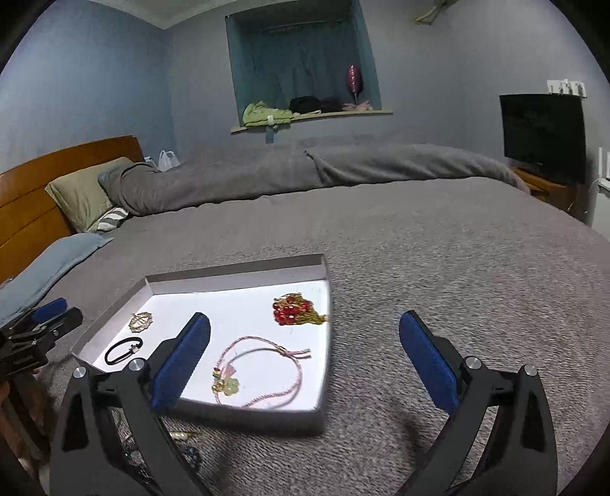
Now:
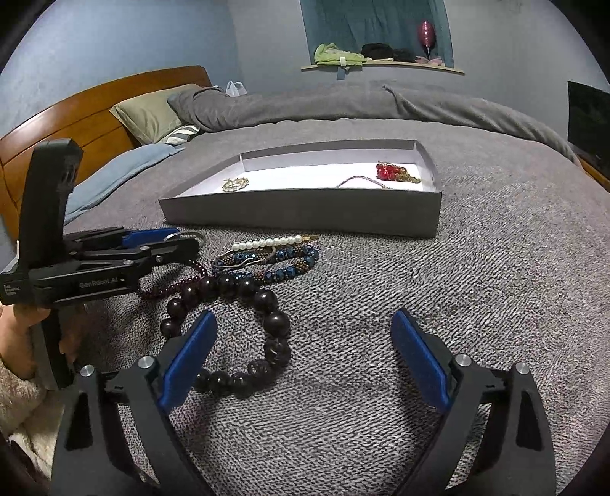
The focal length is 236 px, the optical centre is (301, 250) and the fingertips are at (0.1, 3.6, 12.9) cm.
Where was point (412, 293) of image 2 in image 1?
out of view
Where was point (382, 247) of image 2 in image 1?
[261, 452]
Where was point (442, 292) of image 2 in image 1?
out of view
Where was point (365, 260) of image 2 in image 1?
[242, 469]
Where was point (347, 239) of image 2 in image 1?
[228, 437]
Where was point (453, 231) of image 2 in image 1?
[348, 422]
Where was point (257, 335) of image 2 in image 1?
out of view
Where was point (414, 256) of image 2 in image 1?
[292, 466]
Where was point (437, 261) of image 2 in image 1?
[319, 472]
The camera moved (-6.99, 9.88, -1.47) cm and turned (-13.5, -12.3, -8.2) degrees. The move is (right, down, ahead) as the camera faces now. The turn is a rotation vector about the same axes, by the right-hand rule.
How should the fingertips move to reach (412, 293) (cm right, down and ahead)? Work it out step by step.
In image 1: out of view, so can't triangulate
Depth ≈ 12.0 cm
Right of the camera ≈ 6.2 cm
Down from the camera ≈ 2.4 cm
Offset = (right, down, depth) - fingertips = (6.2, 2.4, 12.0) - (0.1, 3.6, 12.9) = (6.1, -1.2, -0.9) cm
Between the fingers? no
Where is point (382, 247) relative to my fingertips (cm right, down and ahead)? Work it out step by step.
In image 1: (261, 452)
Lens distortion: too large to triangulate
Depth ≈ 15.3 cm
Right of the camera = (x - centre x) × depth / focal length = (382 - 301) × 15.3 / 236 = 5.3 cm
Down from the camera = (y - centre y) × depth / focal length = (247 - 250) × 15.3 / 236 = -0.2 cm
Offset = (right, down, depth) - fingertips = (5.3, -0.2, 15.3) - (0.1, 3.6, 12.9) = (5.2, -3.8, 2.4) cm
Between the fingers? no
